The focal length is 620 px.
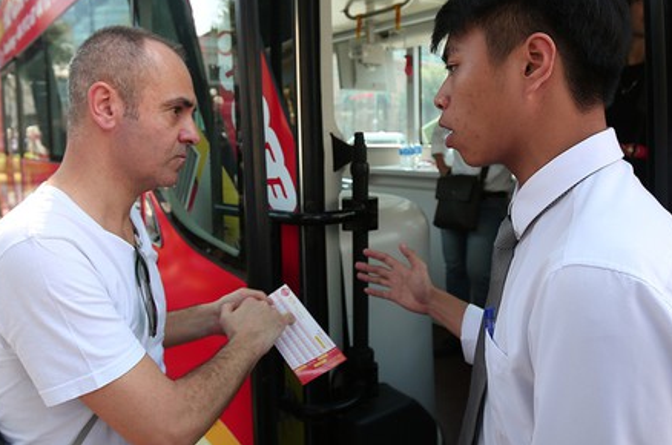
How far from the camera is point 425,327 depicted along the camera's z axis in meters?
2.46

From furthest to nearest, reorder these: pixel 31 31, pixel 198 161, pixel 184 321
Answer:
pixel 31 31
pixel 198 161
pixel 184 321

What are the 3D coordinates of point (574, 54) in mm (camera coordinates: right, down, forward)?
(323, -230, 864)

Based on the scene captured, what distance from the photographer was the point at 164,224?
2.32 m

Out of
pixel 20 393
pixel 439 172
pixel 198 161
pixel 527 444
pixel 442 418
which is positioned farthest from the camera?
pixel 439 172

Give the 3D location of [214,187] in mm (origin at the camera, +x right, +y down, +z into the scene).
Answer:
(-397, -113, 1988)

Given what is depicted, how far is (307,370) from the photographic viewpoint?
1344 mm

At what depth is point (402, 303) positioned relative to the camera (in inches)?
60.6

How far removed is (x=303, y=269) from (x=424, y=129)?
4013 mm

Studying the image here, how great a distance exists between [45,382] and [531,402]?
29.4 inches

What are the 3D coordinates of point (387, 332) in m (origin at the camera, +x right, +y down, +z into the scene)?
(0.18, 0.40, 2.31)

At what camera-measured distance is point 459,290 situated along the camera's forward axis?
354 centimetres

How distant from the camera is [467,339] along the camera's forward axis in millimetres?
1368

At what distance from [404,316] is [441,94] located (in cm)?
146

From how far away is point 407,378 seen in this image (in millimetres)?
2380

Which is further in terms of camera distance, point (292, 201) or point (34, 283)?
point (292, 201)

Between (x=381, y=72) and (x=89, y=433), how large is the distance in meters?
4.77

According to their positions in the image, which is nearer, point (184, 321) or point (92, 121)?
point (92, 121)

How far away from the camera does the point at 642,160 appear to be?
1.50 metres

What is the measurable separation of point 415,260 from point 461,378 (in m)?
2.02

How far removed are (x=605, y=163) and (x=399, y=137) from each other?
467cm

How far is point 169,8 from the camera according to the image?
2.09 meters
